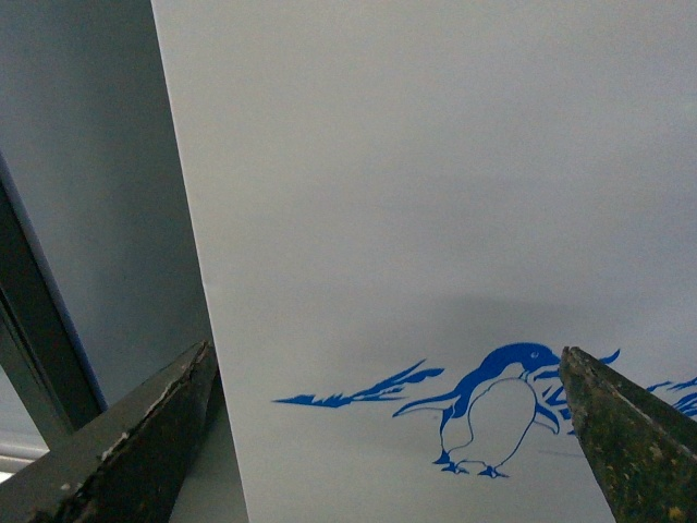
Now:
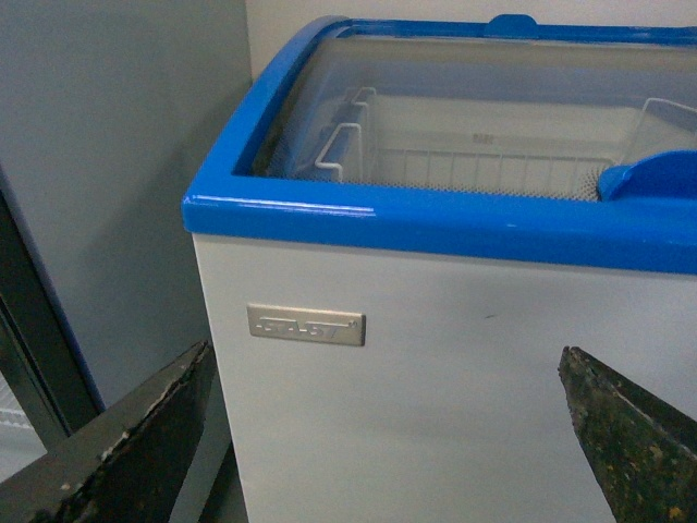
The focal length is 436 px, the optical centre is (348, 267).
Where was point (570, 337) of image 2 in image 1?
[573, 338]
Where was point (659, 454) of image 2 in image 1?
on the gripper
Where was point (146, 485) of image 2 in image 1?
on the gripper
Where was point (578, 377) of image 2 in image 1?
on the gripper
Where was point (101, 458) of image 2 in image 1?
on the gripper
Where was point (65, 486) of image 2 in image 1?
on the gripper
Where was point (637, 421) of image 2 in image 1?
on the gripper
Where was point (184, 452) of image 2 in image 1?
on the gripper
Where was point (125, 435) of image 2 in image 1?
on the gripper
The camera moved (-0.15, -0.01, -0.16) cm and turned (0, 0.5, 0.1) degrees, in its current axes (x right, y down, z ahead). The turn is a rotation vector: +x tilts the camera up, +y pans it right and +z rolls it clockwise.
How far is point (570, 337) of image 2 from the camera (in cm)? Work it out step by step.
In image 1: (573, 338)
Lens distortion: small
Corrected for the turn = (573, 338) rotated by (0, -0.5, -0.1) degrees = (568, 337)
Parallax in x = 568 - 570 = -2 px, too small to triangulate
Depth by eye ≈ 24.9 cm
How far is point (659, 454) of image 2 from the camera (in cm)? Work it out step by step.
In image 1: it moves with the camera, so can't triangulate
Depth by eye ≈ 7.2 cm
